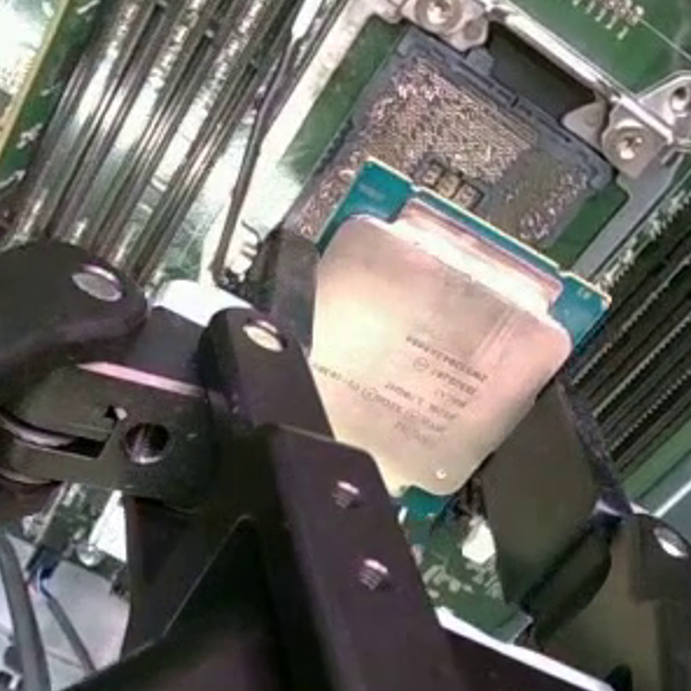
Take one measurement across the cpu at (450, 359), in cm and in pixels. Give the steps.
Real size ≈ 4.1 cm
Opposite edges: (316, 279), (529, 407)
Size in pixels = √((529 - 316)² + (407 - 279)²) = 249 px
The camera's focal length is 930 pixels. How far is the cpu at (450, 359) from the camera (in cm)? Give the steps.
Distance = focal length × real size / size in pixels = 930 × 4.1 / 249 = 15.3 cm
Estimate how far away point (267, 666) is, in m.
0.073
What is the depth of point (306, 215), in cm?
19.7
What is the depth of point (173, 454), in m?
0.105
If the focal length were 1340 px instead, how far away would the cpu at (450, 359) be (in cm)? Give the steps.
Distance = focal length × real size / size in pixels = 1340 × 4.1 / 249 = 22.1 cm
